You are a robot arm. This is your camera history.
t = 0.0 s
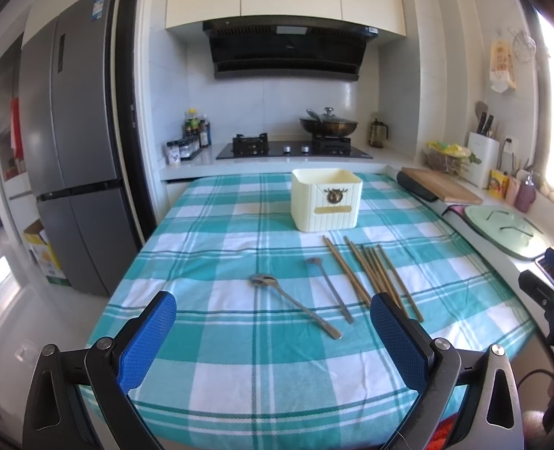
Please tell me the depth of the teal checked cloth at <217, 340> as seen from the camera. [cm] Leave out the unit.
29.8
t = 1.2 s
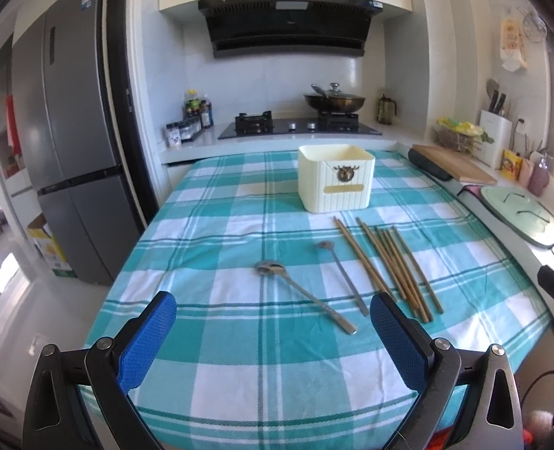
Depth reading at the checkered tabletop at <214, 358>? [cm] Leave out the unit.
24.7
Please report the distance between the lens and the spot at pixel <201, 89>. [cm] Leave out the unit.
118.9
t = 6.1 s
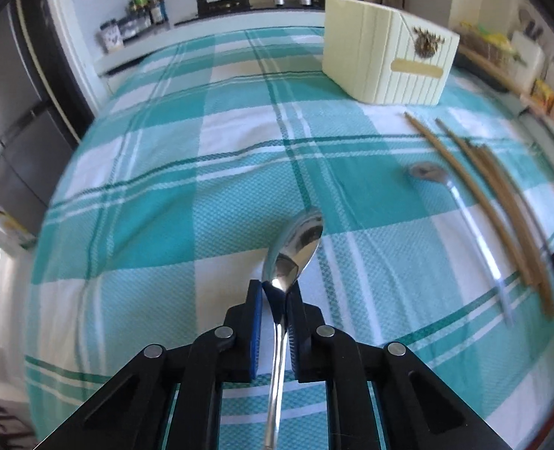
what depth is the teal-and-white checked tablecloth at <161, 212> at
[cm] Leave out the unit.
15.9
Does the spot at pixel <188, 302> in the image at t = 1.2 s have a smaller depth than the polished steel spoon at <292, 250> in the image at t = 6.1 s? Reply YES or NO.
NO.
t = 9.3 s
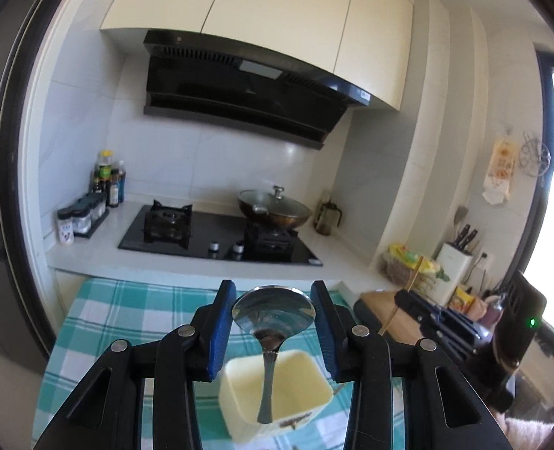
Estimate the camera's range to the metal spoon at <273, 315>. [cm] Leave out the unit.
11.2
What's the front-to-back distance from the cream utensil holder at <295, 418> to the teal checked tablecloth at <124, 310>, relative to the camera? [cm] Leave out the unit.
20.9
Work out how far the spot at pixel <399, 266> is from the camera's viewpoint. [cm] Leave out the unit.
85.9
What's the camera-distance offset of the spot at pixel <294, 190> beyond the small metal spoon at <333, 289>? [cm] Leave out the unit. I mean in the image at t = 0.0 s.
18.8
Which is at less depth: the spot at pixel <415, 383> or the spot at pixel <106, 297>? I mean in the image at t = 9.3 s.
spot at pixel <415, 383>
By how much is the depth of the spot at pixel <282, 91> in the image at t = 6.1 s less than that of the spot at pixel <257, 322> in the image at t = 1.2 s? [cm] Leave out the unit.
4.9
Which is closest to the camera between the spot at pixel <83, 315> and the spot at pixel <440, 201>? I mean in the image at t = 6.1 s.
spot at pixel <83, 315>
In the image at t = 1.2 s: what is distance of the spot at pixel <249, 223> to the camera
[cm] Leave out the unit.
49.5
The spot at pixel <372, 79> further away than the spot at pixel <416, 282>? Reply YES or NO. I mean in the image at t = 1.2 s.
YES.
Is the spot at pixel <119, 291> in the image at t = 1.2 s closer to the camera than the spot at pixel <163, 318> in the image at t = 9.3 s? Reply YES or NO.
YES.
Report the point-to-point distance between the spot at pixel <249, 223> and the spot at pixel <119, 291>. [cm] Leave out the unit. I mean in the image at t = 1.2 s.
30.2
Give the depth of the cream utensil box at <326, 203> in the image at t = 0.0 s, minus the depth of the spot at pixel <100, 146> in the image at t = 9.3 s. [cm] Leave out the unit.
-24.2
